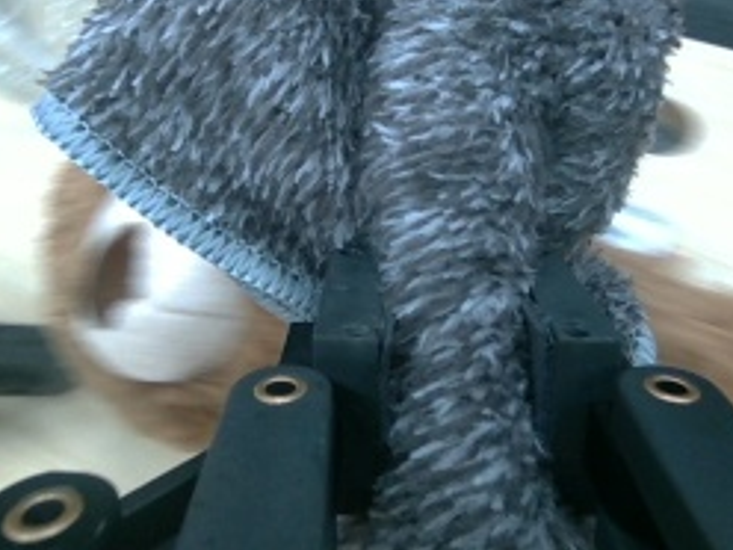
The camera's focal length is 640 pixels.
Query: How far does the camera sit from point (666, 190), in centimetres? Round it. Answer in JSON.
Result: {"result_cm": 32}
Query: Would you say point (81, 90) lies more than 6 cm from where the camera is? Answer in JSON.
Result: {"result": true}
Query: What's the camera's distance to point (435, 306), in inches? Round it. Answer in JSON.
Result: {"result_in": 3}
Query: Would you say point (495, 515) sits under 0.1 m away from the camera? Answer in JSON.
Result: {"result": true}
